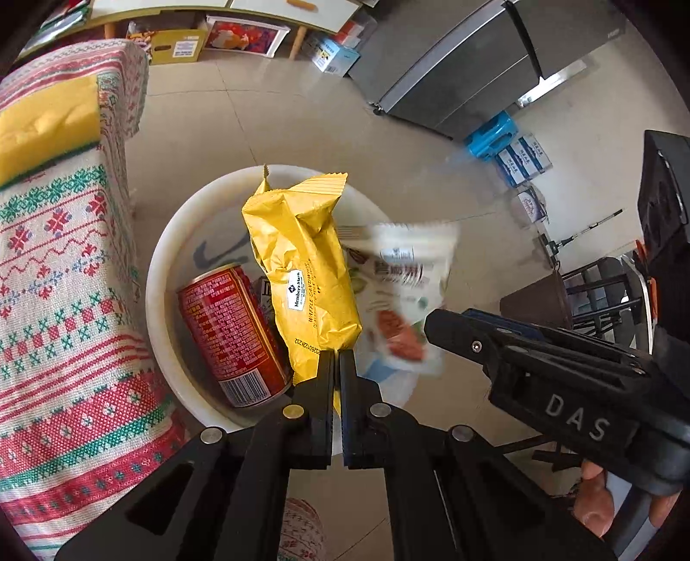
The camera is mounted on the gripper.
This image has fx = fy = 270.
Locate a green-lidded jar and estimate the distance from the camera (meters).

This photo doesn't show any green-lidded jar.

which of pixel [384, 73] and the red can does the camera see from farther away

The farther one is pixel [384, 73].

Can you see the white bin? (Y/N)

Y

